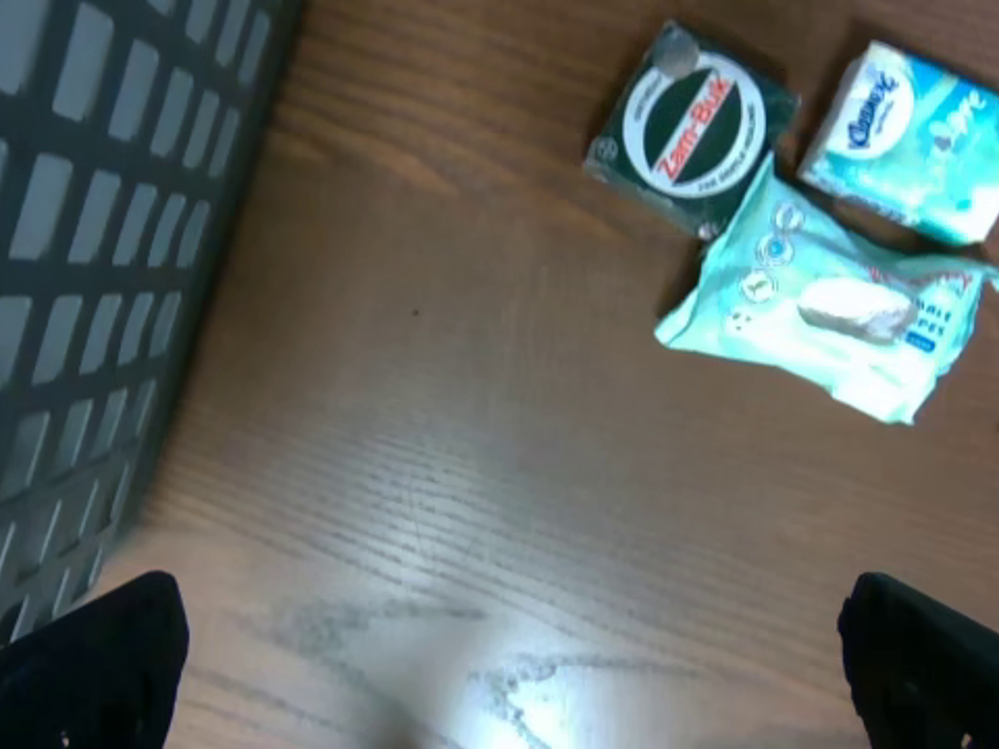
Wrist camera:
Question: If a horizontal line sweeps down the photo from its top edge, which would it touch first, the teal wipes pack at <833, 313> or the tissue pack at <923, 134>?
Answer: the tissue pack

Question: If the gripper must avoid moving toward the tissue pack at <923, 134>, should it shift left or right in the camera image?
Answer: left

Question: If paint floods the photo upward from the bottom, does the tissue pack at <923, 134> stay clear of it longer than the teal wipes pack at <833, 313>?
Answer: yes

